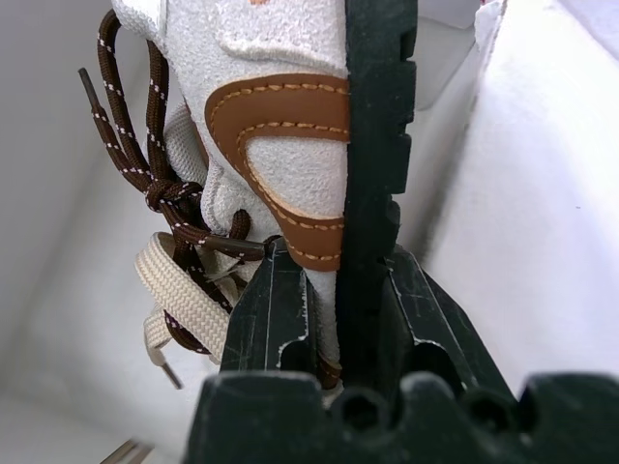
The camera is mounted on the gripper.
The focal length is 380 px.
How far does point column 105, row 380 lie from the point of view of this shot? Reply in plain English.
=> The depth at point column 105, row 380 is 18.6 cm.
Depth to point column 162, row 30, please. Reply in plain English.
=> From where the picture was taken, point column 162, row 30 is about 6.9 cm away.
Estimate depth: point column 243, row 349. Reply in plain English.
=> The distance between the lens and point column 243, row 349 is 6.1 cm.
